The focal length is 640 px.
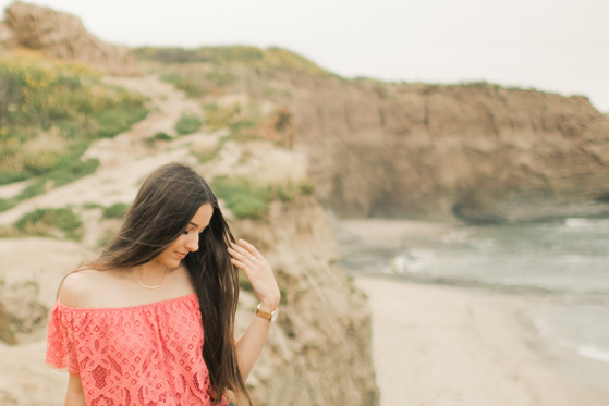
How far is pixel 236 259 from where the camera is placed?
284 cm

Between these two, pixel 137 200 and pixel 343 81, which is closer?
pixel 137 200

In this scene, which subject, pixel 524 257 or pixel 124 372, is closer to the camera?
pixel 124 372

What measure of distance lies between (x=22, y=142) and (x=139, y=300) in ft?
40.2

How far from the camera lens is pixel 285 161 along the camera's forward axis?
37.7 feet

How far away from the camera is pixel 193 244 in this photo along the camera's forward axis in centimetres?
264

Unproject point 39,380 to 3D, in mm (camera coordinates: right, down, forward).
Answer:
(-2178, 1469, 4908)

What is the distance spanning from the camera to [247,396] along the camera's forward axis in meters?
2.70

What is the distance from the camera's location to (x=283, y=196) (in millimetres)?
10063

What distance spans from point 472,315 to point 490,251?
36.4 ft

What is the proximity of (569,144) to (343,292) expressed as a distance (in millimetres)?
30669

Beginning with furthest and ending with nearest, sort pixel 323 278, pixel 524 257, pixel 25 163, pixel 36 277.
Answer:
pixel 524 257 > pixel 25 163 > pixel 323 278 > pixel 36 277

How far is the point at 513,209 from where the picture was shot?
37109 millimetres

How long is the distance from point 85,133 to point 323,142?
1991 cm

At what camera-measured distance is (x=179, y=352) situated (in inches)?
104

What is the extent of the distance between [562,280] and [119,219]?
58.6 ft

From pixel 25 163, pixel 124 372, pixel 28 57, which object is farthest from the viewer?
pixel 28 57

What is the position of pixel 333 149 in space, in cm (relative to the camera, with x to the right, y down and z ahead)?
(118, -266, 3402)

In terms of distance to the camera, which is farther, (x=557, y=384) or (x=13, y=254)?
(x=557, y=384)

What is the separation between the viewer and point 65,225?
9.28 m

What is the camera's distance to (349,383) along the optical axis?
9187mm

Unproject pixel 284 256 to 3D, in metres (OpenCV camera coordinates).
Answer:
(-0.35, 0.77, 9.31)

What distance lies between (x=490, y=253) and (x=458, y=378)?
629 inches
